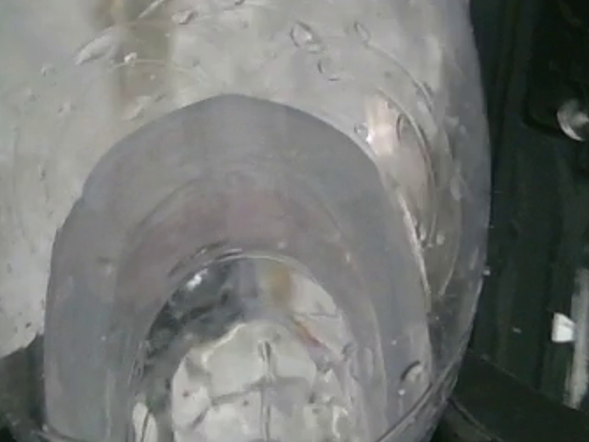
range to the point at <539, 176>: 0.415 meters
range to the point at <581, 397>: 0.383 meters
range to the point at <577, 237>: 0.408 meters
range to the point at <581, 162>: 0.419 meters
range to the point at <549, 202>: 0.411 meters
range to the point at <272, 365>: 0.063 meters
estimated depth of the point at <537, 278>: 0.399 meters
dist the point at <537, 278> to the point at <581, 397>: 0.069 meters
